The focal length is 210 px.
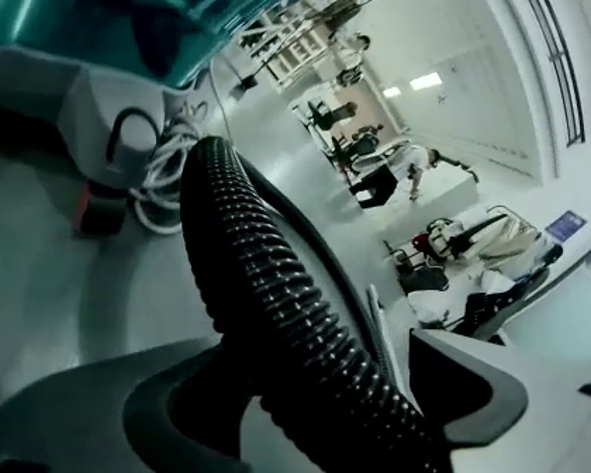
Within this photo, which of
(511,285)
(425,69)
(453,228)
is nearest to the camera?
(511,285)

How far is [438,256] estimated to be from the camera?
2.195 meters

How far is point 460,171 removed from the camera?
8.350 ft

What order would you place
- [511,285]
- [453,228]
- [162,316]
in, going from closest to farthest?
[162,316], [511,285], [453,228]

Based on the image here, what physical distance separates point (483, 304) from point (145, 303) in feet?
6.956

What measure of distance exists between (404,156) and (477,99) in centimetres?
190.5

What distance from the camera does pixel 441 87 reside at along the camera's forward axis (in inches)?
110.97

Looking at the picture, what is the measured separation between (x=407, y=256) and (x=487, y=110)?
112.37 inches

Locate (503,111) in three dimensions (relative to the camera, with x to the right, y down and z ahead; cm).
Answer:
(296.0, -187.1, 193.5)

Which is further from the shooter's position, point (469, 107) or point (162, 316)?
point (469, 107)

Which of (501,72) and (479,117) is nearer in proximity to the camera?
(501,72)

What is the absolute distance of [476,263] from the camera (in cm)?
166.3

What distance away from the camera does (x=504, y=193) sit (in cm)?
217.9

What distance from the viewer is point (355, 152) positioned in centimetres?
390.3

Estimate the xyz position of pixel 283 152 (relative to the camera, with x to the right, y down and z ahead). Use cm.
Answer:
(-5.5, -33.8, 83.5)

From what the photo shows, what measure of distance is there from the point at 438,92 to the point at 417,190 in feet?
7.158

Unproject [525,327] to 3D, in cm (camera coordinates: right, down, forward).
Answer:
(232.3, 99.5, 133.9)

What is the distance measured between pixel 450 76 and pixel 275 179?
430.8 cm

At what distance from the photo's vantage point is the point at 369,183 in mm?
2838

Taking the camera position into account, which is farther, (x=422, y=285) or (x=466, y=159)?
(x=466, y=159)

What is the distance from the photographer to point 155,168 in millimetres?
235

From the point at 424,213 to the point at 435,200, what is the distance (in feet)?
0.810

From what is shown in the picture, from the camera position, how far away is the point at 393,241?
296.7 centimetres
